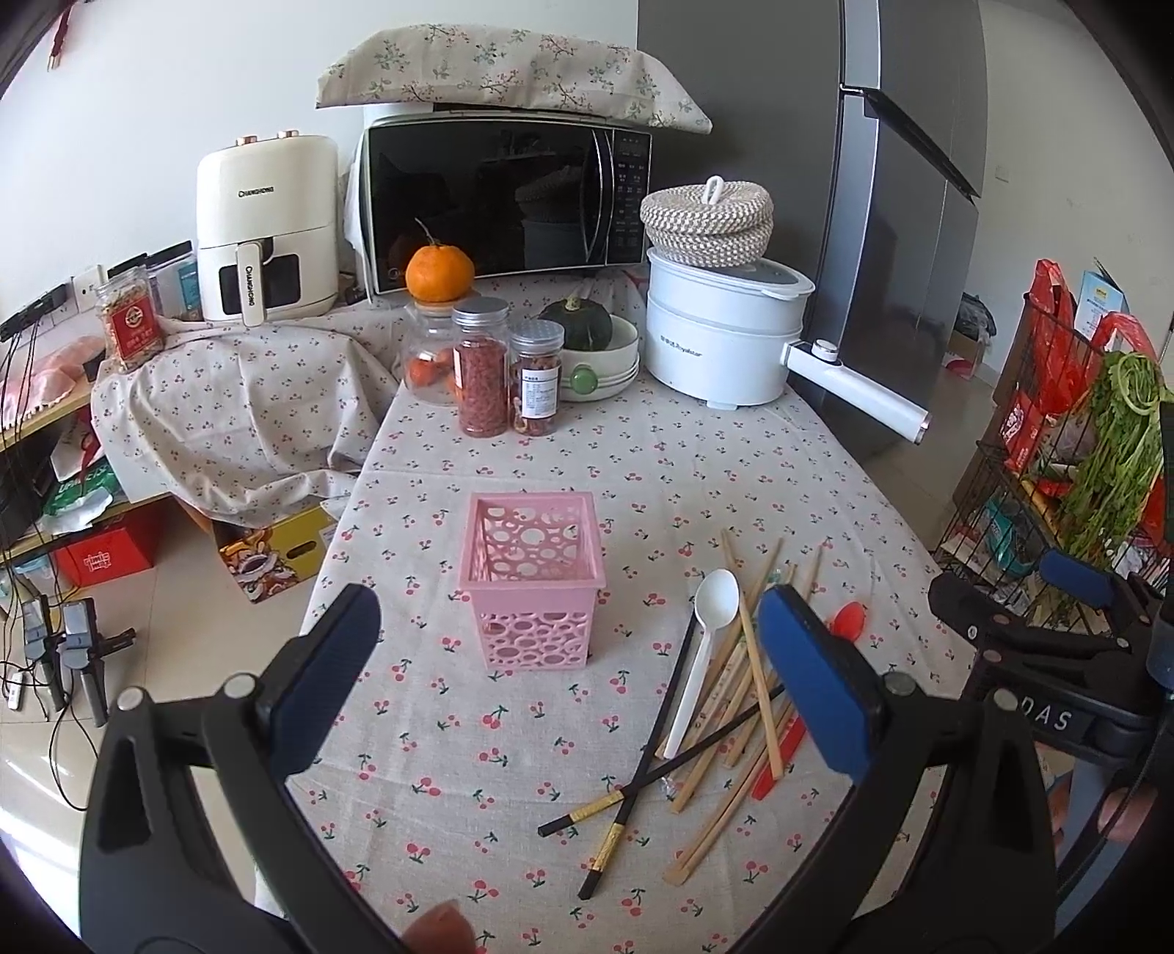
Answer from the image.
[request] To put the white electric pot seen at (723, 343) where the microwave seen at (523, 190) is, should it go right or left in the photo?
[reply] left
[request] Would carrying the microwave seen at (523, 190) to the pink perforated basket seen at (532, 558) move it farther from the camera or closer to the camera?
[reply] closer
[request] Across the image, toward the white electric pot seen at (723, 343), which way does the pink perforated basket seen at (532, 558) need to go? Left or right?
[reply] right
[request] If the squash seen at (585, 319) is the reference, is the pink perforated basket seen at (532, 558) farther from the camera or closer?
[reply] closer
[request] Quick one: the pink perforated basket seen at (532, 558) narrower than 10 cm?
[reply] yes
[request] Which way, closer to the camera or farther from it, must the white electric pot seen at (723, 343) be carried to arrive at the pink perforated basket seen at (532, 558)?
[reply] closer
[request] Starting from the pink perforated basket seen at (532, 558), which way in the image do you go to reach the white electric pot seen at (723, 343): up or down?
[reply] up
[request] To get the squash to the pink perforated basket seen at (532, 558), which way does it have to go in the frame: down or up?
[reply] down
